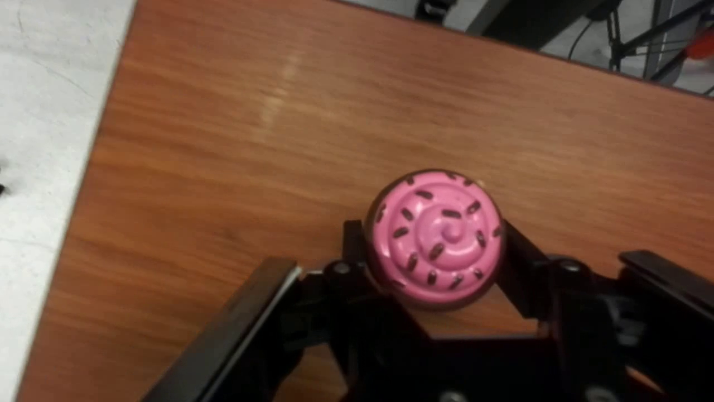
Camera-wise, point x=75, y=230 or point x=450, y=176, which is closer?
Point x=450, y=176.
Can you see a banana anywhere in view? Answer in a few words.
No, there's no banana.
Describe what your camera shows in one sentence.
A black gripper is at a toy-like cupcake with pink swirled frosting and brown sprinkles, above a brown wood-grain surface with a pale floor beyond its edge.
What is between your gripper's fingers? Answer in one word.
Cupcake
